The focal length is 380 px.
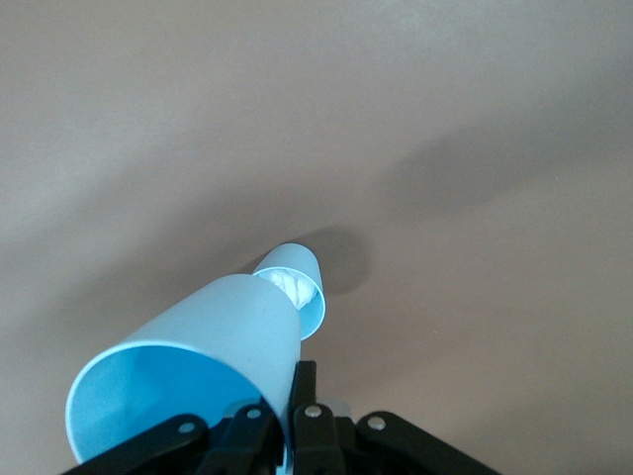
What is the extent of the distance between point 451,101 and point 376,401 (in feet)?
1.126

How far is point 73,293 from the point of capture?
0.419 meters

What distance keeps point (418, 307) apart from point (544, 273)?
131mm

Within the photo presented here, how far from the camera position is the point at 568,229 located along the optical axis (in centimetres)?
37.0

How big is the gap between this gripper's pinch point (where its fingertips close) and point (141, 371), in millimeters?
64

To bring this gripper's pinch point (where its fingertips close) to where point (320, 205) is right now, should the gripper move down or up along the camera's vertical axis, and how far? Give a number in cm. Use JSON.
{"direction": "up", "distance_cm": 9.3}

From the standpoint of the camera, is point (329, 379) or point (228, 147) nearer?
point (228, 147)

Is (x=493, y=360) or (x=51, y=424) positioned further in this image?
(x=51, y=424)

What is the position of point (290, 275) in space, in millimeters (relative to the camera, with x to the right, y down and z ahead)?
(-24, 30, 319)

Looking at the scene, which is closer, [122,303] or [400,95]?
[400,95]

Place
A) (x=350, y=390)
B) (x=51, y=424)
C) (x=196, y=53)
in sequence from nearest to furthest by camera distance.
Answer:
(x=196, y=53) < (x=350, y=390) < (x=51, y=424)

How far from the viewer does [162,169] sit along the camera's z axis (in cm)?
36.9

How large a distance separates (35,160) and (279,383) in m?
0.377

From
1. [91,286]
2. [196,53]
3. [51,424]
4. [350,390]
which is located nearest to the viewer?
[196,53]

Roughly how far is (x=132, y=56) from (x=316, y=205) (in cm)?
21.0

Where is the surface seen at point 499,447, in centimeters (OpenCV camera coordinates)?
(22.7, 26.2, 47.7)

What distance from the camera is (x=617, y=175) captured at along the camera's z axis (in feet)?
1.145

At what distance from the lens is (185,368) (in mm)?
180

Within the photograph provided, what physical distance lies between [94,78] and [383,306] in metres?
0.353

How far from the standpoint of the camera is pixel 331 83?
33.4 cm

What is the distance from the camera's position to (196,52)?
0.330 metres

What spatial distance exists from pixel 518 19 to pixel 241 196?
0.283 m

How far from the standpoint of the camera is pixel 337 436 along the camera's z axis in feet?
0.347

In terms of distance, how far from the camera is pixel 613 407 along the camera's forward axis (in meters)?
0.446

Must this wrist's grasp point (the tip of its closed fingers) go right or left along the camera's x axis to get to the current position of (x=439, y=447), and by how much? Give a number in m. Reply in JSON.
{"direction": "right", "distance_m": 0.042}

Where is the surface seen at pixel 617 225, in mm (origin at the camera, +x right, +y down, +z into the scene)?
(288, -13, 366)

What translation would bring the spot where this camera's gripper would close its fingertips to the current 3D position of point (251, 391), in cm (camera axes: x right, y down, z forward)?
(-2.1, 1.3, 1.9)
